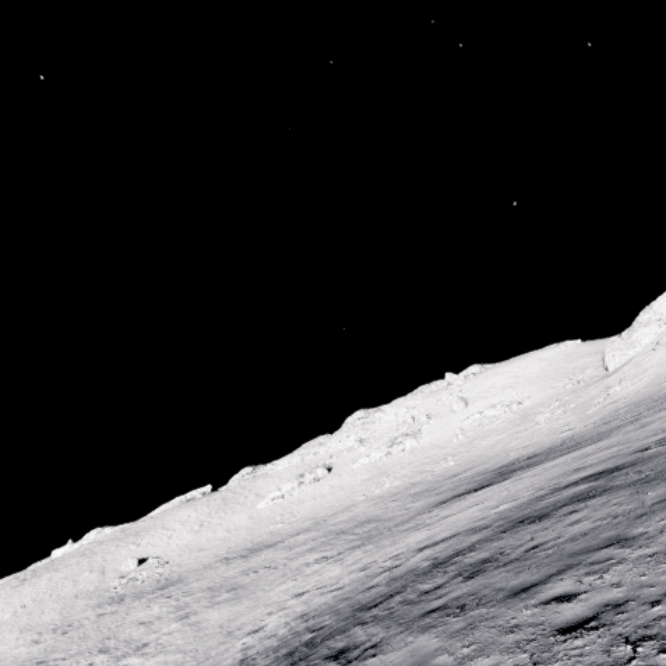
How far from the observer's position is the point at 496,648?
5008mm

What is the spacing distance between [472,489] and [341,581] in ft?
43.0

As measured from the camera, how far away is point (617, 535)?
7181mm

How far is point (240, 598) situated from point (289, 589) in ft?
23.8

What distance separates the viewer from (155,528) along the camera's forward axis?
232 feet

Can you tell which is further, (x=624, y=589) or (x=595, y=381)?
(x=595, y=381)

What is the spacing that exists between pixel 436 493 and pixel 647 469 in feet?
95.5

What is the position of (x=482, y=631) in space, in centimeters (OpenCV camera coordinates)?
(207, 416, 569)

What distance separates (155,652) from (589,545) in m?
32.1

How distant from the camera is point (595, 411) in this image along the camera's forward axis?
4384 centimetres

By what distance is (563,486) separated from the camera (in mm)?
14991

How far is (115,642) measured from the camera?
3473 cm

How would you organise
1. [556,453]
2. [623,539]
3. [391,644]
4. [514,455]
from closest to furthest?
[623,539], [391,644], [556,453], [514,455]

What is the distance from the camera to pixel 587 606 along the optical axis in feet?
16.6

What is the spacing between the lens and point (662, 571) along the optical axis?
16.8 feet

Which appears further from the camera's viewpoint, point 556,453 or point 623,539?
point 556,453

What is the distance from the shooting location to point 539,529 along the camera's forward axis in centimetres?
1049

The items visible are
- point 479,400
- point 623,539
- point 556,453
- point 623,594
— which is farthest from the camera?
point 479,400

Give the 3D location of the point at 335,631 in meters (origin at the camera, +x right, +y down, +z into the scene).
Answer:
(0.10, 7.89, 11.13)

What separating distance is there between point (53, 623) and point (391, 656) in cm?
5998

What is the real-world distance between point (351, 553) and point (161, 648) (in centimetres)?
1440

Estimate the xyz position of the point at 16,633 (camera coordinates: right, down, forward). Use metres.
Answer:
(-35.15, 33.91, 50.68)

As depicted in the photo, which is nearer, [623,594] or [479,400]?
[623,594]
